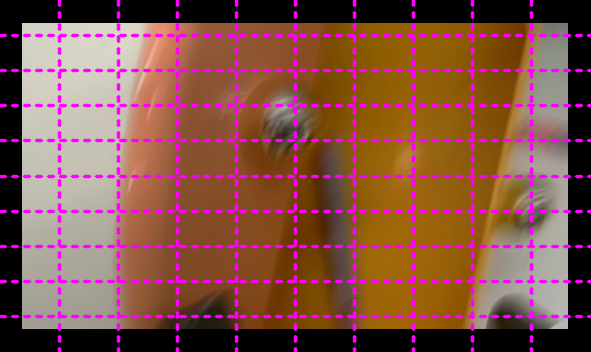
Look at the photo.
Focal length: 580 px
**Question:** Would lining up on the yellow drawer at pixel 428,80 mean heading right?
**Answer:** yes

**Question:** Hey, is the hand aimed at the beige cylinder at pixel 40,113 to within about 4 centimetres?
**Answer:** no

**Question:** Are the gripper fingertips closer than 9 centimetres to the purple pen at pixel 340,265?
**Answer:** no

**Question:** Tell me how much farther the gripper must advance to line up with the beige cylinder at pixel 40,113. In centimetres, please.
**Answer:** 2.8 centimetres or so.

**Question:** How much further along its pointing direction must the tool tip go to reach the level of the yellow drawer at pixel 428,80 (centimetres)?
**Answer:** About 15.4 centimetres.

